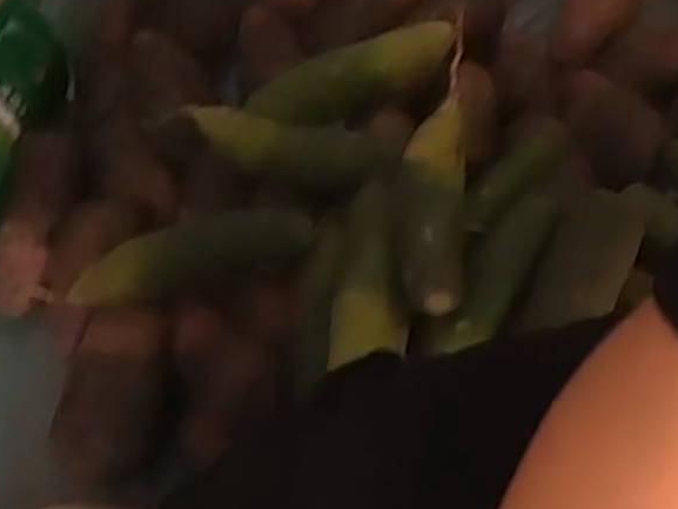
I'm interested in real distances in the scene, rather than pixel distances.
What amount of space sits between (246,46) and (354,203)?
25.6 centimetres

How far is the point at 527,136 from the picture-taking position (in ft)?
2.561

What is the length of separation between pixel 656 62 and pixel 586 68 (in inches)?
2.57

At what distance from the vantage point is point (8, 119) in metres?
0.829

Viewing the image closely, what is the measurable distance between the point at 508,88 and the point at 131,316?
39.7 centimetres

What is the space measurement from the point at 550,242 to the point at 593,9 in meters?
0.322

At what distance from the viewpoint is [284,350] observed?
0.702m

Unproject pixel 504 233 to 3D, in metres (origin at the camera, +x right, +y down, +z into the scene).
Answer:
(0.129, -0.016, 0.660)

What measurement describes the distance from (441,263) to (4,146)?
0.458 m

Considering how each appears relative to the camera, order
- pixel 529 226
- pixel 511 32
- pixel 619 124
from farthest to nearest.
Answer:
1. pixel 511 32
2. pixel 619 124
3. pixel 529 226

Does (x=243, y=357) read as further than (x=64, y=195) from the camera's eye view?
No

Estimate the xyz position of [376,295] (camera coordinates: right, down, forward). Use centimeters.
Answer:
(2.8, 3.1, 64.2)

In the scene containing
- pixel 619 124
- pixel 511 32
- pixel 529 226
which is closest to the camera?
pixel 529 226

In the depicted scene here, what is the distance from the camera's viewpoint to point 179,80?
82.6 cm

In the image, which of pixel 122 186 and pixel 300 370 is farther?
pixel 122 186

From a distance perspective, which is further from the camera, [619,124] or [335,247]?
[619,124]

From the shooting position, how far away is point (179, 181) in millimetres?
815

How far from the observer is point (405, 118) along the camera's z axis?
789mm

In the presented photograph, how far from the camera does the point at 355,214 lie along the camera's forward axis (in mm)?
690

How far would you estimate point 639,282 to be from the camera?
2.325 feet

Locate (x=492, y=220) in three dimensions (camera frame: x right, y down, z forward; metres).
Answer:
(0.121, -0.027, 0.668)

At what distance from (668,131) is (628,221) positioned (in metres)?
0.205

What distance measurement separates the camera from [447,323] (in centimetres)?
63.3
